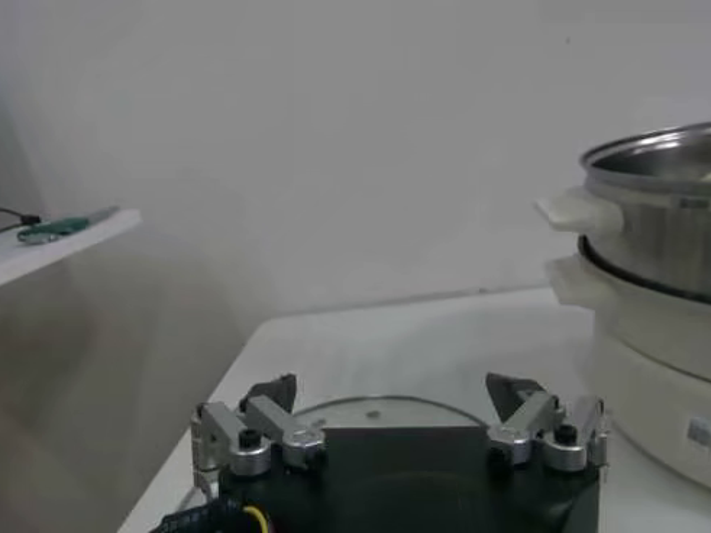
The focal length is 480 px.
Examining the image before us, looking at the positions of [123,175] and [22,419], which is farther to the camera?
[22,419]

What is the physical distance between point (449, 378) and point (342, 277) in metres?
0.273

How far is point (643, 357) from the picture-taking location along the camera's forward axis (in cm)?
33.5

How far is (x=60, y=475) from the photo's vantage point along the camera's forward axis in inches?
37.47

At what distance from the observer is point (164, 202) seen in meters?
0.738

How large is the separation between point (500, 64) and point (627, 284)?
0.397 metres

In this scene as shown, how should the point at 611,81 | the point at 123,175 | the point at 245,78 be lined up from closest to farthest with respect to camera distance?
the point at 611,81, the point at 245,78, the point at 123,175

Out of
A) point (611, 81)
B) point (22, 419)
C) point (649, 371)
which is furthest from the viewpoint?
point (22, 419)

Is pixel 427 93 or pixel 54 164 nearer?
pixel 427 93

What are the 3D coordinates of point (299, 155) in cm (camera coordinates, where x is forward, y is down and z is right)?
(68.4, -15.8, -8.0)

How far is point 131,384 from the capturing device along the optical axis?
854 mm

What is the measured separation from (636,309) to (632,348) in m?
0.042

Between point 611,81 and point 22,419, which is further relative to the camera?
point 22,419

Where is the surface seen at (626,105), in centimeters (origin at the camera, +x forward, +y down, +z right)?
(59.8, -20.7, 34.8)

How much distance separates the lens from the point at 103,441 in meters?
0.906

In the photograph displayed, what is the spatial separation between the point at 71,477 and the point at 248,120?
0.796 m

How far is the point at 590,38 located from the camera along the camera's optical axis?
1.907 ft

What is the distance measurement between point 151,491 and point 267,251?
387 mm

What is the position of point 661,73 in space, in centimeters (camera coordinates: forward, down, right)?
(58.1, -24.1, 38.2)

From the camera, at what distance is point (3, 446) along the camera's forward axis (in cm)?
94.9

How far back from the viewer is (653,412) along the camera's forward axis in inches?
13.05

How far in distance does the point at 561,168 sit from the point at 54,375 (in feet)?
3.027

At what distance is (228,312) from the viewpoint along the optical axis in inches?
30.71
